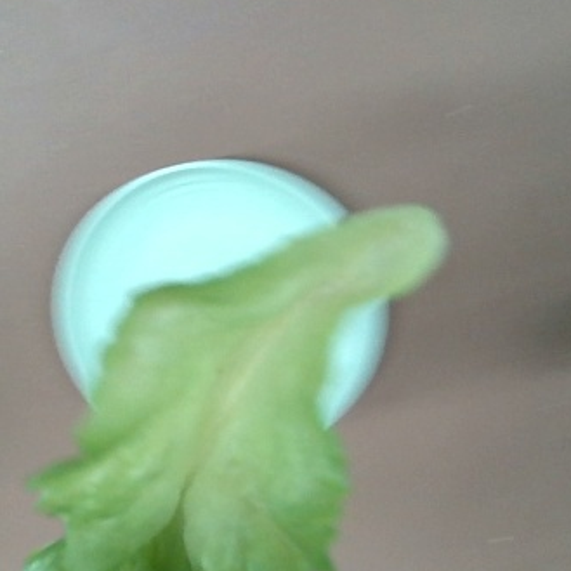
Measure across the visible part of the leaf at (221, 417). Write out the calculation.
Physical size: about 4.9 cm
Opposite edges: (100, 375), (344, 461)
Size in the image = sqrt((344 - 100)^2 + (461 - 375)^2) = 259 px
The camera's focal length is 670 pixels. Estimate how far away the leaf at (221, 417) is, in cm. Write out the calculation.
Distance from the camera = focal length * physical size / size in the image = 670 * 4.9 / 259 = 12.7 cm
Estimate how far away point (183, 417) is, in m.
0.124
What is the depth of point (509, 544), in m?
0.506
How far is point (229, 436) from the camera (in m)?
0.124
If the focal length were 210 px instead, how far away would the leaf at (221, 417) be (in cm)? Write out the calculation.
Distance from the camera = focal length * physical size / size in the image = 210 * 4.9 / 259 = 4.0 cm
